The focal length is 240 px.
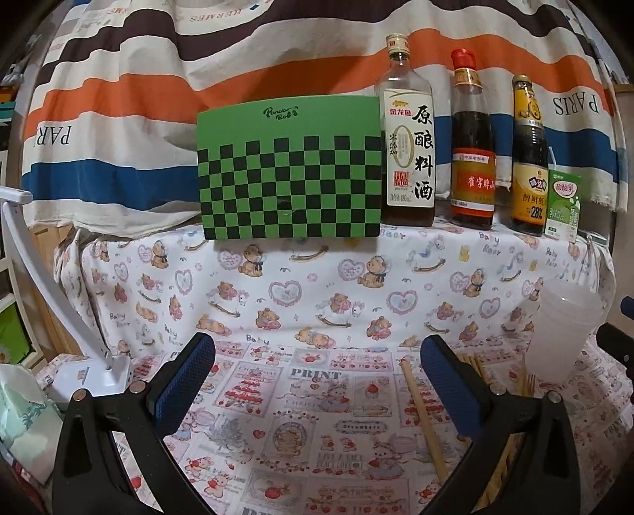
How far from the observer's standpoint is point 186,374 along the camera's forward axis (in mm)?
76

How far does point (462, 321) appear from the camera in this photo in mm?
267

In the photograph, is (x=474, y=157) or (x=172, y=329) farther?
(x=172, y=329)

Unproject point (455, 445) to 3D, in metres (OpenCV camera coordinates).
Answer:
(0.116, 0.151, 0.135)

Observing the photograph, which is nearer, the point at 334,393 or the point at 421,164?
the point at 334,393

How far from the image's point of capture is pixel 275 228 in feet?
0.731

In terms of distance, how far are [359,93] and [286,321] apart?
335 mm

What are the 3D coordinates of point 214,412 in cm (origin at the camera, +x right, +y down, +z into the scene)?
(-9.5, 14.0, 18.4)

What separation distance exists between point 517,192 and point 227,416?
1.457ft

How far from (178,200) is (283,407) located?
11.30 inches

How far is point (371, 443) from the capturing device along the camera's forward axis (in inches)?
6.12

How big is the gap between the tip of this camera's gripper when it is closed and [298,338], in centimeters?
17.0

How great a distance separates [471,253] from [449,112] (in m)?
0.185

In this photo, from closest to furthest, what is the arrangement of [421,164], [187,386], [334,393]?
[187,386], [334,393], [421,164]

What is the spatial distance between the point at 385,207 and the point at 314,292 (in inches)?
4.93

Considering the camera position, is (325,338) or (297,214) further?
(325,338)

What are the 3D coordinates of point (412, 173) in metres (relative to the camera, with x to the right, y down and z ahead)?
(0.107, -0.101, 0.243)

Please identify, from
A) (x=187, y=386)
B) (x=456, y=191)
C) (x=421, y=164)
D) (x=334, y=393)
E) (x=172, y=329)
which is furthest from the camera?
(x=172, y=329)

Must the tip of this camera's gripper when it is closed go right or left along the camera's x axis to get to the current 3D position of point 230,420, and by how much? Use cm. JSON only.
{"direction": "left", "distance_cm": 7.7}

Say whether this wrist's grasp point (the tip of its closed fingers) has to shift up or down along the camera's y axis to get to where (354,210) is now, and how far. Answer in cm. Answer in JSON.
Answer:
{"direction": "up", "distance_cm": 8.3}

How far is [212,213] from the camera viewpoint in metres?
0.220

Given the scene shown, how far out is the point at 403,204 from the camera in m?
0.257

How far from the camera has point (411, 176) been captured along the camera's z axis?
244 mm

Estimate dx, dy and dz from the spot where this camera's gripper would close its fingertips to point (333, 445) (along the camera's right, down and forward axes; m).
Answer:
(0.015, 0.111, 0.026)

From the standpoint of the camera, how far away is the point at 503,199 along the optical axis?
292 millimetres

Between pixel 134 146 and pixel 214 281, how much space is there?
21.7 centimetres

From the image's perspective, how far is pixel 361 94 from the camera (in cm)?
29.1
